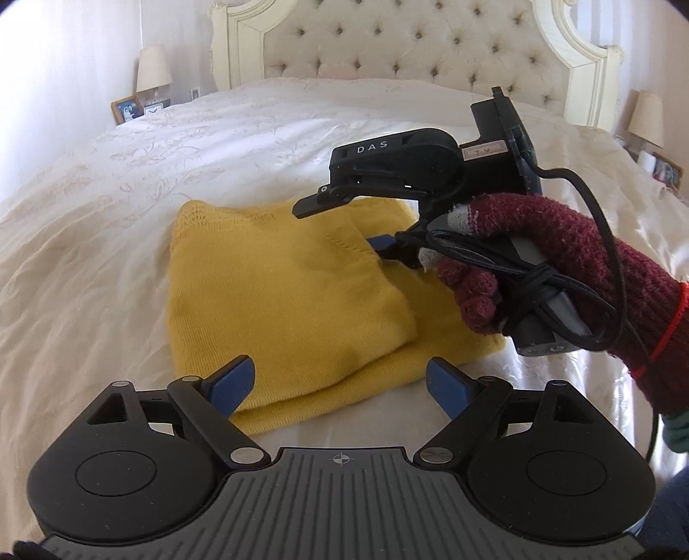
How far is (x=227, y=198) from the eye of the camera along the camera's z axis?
1.159 ft

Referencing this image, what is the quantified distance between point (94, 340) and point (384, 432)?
0.23 meters

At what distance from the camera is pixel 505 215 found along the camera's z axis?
0.16 metres

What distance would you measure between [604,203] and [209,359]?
0.60 meters

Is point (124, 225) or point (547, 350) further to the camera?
point (124, 225)

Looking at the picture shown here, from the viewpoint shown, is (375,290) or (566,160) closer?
(375,290)

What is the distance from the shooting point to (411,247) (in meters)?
0.24

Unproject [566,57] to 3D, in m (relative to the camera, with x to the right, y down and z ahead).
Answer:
(0.877, -0.900, 0.766)

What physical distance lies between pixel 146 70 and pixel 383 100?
1242 mm

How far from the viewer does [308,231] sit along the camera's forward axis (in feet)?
0.90

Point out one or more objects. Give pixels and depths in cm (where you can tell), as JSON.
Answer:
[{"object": "black cable", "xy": [603, 224]}, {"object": "maroon glove", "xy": [560, 267], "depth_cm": 14.1}, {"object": "tufted headboard", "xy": [409, 48], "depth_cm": 94.1}, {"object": "yellow knit garment", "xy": [280, 302], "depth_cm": 20.8}, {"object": "white bedspread", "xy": [108, 267], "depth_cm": 26.0}]

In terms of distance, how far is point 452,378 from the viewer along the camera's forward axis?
10.8 cm

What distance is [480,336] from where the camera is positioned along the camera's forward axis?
0.666 feet

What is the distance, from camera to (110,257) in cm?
27.1

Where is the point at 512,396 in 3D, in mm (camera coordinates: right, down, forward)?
(53, 33, 85)

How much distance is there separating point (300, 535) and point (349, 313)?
166 millimetres

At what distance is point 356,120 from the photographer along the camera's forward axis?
0.57 m

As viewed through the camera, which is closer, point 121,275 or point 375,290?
point 375,290
